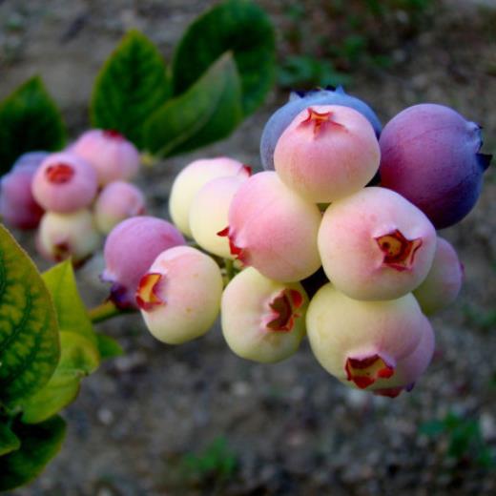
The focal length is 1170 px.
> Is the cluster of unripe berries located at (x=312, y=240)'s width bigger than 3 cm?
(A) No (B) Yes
B
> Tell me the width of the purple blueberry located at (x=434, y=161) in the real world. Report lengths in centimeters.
1.4 cm
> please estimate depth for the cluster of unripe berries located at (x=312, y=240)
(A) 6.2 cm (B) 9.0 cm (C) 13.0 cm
C
